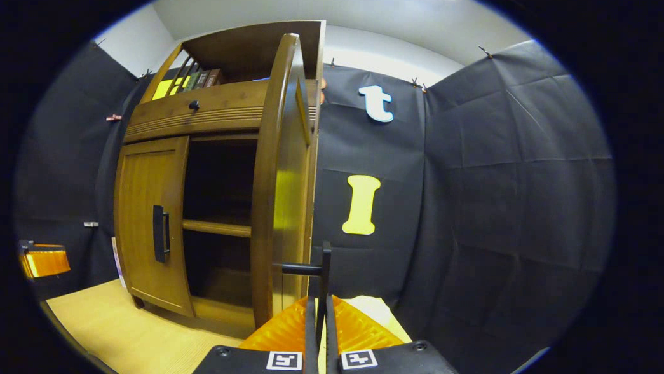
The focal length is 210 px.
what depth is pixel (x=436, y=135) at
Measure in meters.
It's about 0.944 m away.
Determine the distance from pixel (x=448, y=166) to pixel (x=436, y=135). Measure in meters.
0.218 m or so.
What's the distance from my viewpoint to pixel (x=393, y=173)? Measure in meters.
0.985 m, roughly.
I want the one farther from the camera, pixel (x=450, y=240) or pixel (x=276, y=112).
Pixel (x=450, y=240) is more distant.
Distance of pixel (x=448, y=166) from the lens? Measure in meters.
It's 0.849 m away.
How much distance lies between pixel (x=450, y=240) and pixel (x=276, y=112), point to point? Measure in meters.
It's about 0.894 m.
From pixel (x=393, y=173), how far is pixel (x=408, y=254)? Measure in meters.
About 0.487 m, straight-line.
